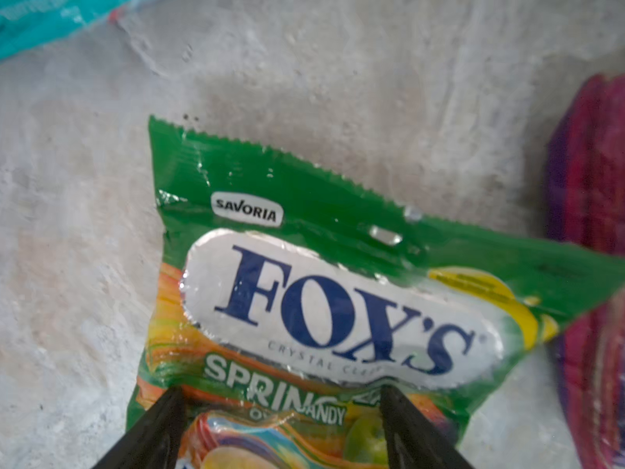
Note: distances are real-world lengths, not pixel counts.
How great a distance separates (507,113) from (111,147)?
14.6cm

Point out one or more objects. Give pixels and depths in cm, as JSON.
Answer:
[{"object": "table", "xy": [20, 243], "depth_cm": 9.5}]

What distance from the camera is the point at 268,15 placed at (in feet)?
0.30

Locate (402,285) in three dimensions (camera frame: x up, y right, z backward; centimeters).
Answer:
(-1.5, 2.6, -8.2)

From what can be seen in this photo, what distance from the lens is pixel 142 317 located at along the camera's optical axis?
103mm

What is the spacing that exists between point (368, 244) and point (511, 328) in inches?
1.95

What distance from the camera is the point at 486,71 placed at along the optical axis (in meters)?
0.10

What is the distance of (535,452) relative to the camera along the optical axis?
125 millimetres

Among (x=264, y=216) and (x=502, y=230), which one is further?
(x=502, y=230)

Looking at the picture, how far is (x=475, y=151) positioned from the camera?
104 mm

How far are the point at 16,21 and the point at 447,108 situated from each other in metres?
0.14

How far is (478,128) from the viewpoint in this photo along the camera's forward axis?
0.339 feet

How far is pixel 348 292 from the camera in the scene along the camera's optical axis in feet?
0.26

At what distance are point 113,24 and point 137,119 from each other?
3.0 cm

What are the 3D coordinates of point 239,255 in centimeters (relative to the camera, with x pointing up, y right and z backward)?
(-0.6, -2.2, -7.6)

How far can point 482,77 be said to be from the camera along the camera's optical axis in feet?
0.33
